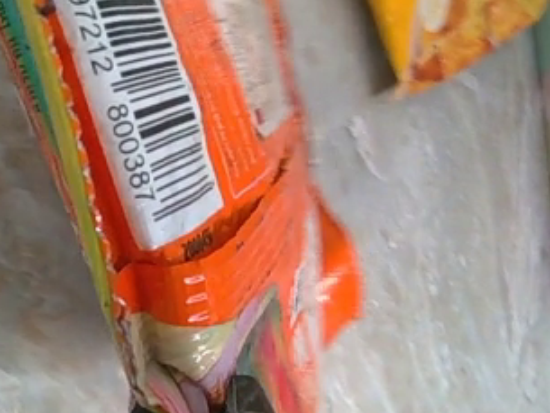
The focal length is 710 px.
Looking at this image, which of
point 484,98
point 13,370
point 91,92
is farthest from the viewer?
point 484,98

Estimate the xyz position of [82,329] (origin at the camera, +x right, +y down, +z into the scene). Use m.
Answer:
(-0.048, 0.030, 0.172)

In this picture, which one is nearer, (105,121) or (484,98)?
(105,121)

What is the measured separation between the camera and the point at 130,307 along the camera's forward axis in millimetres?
74

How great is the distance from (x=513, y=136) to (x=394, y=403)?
0.14 metres

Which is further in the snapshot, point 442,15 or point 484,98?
point 484,98

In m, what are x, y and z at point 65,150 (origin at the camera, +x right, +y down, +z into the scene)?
(-0.022, -0.006, 0.072)

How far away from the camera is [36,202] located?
0.537 feet

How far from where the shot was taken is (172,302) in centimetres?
7.5

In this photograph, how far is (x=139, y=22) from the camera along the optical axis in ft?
0.25

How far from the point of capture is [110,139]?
7.2 cm

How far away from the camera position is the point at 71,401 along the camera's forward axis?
0.555 feet

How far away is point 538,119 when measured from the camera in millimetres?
344

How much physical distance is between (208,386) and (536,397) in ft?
0.95

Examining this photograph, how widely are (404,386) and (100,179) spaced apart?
0.699ft

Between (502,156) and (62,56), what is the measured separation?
27.8 cm

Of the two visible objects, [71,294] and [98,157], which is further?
[71,294]

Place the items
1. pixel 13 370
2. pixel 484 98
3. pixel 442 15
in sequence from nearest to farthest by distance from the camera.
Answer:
pixel 13 370 < pixel 442 15 < pixel 484 98

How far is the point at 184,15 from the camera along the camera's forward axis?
0.09 metres

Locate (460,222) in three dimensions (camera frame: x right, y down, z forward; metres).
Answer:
(0.073, 0.006, 0.294)

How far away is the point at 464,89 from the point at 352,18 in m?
0.07

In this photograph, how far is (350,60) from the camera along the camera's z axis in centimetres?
24.8
